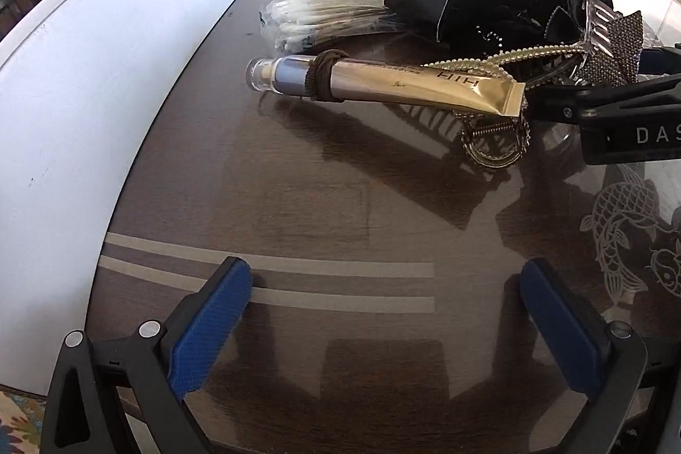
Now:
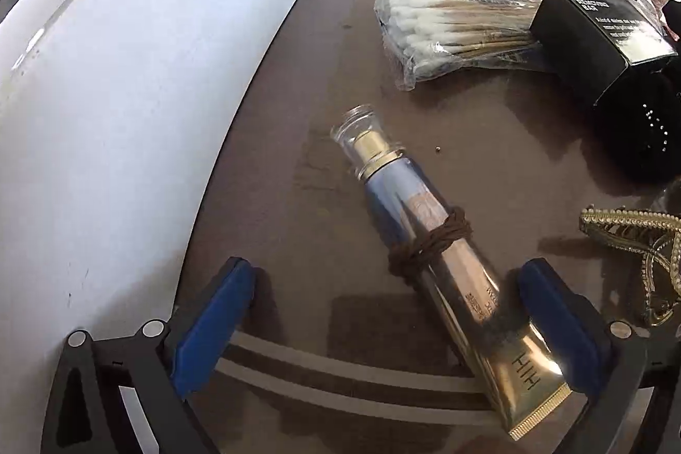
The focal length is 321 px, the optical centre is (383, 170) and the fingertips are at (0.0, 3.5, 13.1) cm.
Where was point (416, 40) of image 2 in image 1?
[286, 25]
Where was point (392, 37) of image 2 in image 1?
[269, 28]
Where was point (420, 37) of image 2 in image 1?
[288, 23]
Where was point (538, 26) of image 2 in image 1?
out of view
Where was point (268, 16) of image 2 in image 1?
[192, 35]
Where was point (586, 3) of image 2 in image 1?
out of view
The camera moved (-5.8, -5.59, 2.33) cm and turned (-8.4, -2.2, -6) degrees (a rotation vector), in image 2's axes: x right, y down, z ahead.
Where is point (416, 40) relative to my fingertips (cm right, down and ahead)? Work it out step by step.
Same point in image 1: (286, 25)
Lens distortion: too large to triangulate
Estimated depth ~ 13.4 cm
Right of the camera ~ 1.5 cm
Down from the camera ~ -5.8 cm
Offset = (right, down, depth) - fingertips = (1.5, -5.8, 13.4) - (0.0, 3.5, 13.1) = (1.5, -9.3, 0.3) cm
Between the fingers? no
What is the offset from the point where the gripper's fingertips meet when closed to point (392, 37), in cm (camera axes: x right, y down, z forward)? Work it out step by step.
Same point in image 1: (269, 28)
Lens distortion: too large to triangulate
Estimated depth ~ 13.8 cm
Right of the camera ~ 0.4 cm
Down from the camera ~ -6.1 cm
Offset = (right, down, depth) - fingertips = (0.4, -6.1, 13.8) - (0.0, 3.5, 13.1) = (0.4, -9.6, 0.7) cm
Between the fingers? no
